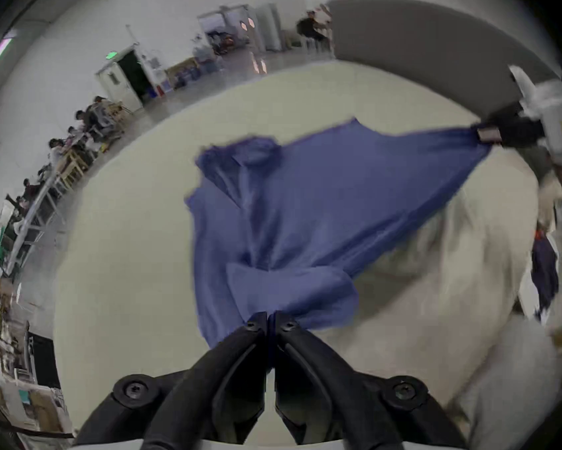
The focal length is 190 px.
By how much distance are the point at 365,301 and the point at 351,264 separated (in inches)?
2.24

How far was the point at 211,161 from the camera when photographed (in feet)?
1.344

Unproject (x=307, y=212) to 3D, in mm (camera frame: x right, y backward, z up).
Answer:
(36, -255, 17)

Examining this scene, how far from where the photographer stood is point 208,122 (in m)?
0.637

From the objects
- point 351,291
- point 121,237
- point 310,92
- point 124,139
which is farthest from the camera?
point 124,139

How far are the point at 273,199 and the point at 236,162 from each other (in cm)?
15.6

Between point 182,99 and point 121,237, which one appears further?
point 182,99

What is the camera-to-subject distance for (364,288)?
0.796 feet

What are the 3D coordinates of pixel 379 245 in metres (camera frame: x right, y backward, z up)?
(0.143, -0.251, -0.029)

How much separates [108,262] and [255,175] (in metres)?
0.445

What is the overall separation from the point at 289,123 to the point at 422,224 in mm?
433

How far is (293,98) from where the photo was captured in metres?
0.610

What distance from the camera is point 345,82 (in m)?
0.663

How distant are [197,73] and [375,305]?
6.318 metres

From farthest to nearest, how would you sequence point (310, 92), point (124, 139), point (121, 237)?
point (124, 139)
point (310, 92)
point (121, 237)

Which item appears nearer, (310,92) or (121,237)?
(121,237)

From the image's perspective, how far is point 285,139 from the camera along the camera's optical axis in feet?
1.502

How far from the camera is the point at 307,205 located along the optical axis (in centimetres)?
26.1

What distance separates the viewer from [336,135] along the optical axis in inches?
16.54

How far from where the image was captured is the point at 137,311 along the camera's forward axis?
27.1 cm

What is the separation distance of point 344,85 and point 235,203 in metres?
0.733

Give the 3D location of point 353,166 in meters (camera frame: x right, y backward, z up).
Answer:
(0.145, -0.347, 0.116)
